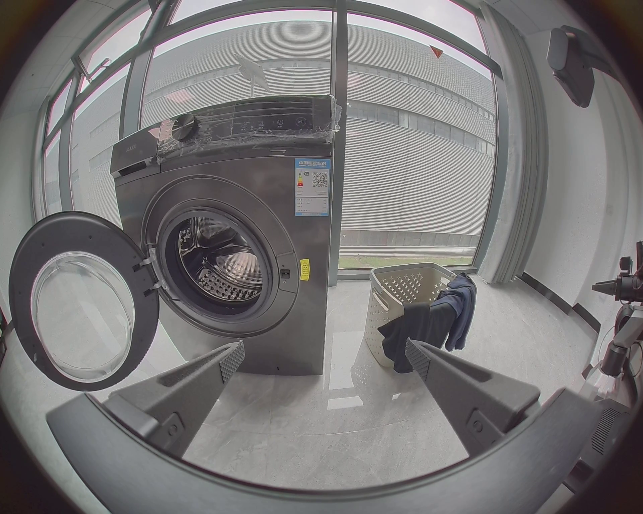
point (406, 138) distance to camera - 0.943 meters
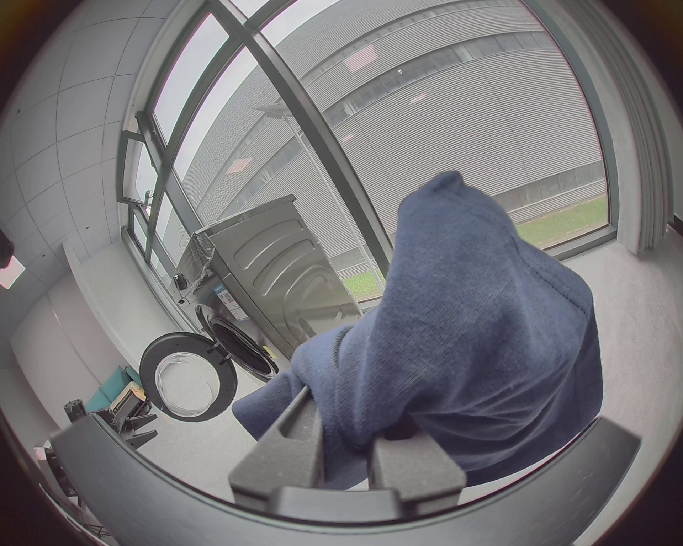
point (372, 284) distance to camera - 1.193 meters
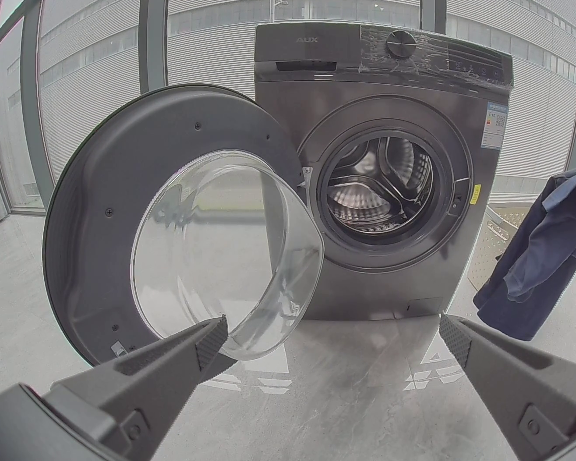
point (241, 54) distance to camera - 0.988 meters
